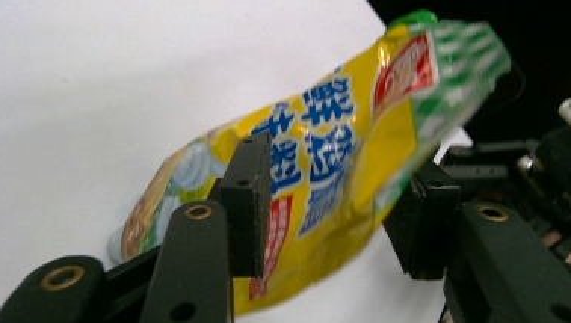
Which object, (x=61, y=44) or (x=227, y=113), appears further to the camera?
(x=227, y=113)

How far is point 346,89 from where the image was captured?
0.136 m

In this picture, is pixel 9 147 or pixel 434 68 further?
pixel 9 147

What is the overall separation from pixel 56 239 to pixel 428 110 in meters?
0.195

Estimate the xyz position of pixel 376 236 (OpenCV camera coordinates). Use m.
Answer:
(0.092, 0.075, 0.331)

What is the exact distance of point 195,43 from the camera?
298 millimetres

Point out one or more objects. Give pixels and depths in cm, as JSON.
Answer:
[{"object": "snack pouch", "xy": [333, 156], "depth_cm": 12.4}]

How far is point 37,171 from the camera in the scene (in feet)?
0.612

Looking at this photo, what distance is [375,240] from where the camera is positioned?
0.327 m

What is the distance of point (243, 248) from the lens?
81 millimetres

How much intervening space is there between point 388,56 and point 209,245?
0.362 ft

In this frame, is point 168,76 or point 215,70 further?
point 215,70

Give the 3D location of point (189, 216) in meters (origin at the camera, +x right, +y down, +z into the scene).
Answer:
(-0.021, 0.012, 0.071)

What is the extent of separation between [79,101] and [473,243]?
0.237 m

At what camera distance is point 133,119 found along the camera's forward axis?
233mm

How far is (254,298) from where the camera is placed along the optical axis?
11.1cm

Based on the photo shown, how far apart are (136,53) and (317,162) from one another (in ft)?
0.668

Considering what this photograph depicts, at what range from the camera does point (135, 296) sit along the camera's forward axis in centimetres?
6.5
